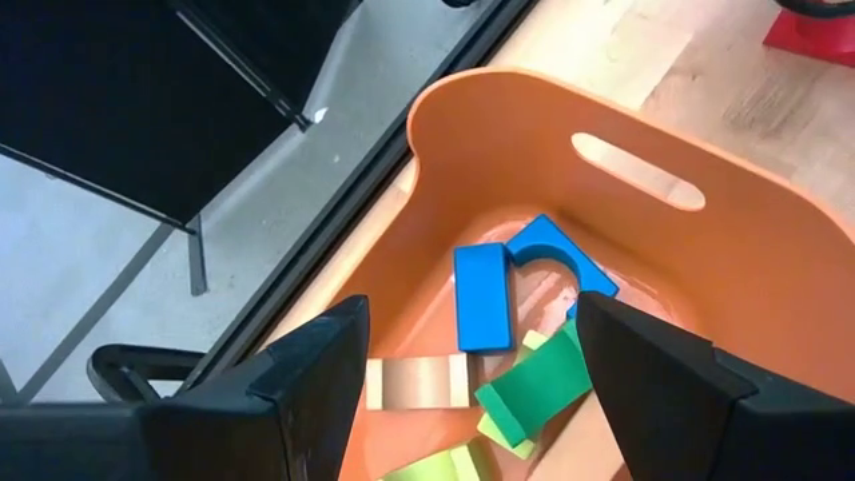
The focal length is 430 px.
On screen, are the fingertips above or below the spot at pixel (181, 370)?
above
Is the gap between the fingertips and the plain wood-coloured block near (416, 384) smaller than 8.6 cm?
no
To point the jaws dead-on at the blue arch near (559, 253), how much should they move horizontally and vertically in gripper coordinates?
6.2 cm to the right / 3.3 cm down
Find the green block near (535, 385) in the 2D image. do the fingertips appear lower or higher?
higher
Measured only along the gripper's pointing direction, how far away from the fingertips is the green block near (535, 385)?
7.8 cm
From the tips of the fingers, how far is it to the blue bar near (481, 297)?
13.7 cm
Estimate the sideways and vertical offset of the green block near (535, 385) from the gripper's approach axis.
4.0 cm to the right / 8.1 cm down
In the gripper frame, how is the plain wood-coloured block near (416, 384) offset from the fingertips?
1.9 cm to the left / 10.5 cm down / 11.0 cm forward
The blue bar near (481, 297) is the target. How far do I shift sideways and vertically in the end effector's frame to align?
1.8 cm to the right / 5.6 cm down
